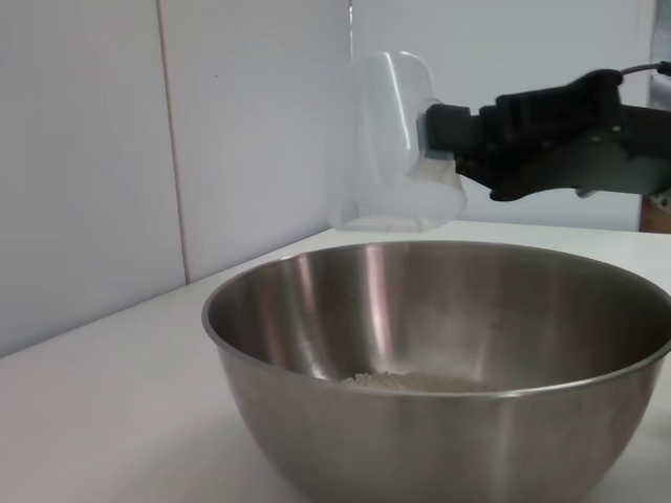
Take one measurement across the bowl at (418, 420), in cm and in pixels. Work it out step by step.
True size ≈ 17.0 cm
Opposite edges: (224, 372), (658, 372)
Size in pixels = 658 − 224 = 434 px
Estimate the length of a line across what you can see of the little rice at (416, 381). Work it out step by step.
True size ≈ 8.5 cm
Opposite edges: (349, 378), (485, 386)
Size in pixels = √((485 − 349)² + (386 − 378)²) = 136 px
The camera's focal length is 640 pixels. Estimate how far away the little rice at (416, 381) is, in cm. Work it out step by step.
Depth = focal length × true size ÷ size in pixels = 640 × 8.5 ÷ 136 = 40.0 cm
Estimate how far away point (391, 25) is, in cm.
90.5
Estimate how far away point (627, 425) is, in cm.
24.6
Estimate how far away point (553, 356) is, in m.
0.366
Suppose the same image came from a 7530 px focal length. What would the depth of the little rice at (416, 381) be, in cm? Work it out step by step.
Depth = focal length × true size ÷ size in pixels = 7530 × 8.5 ÷ 136 = 470.6 cm
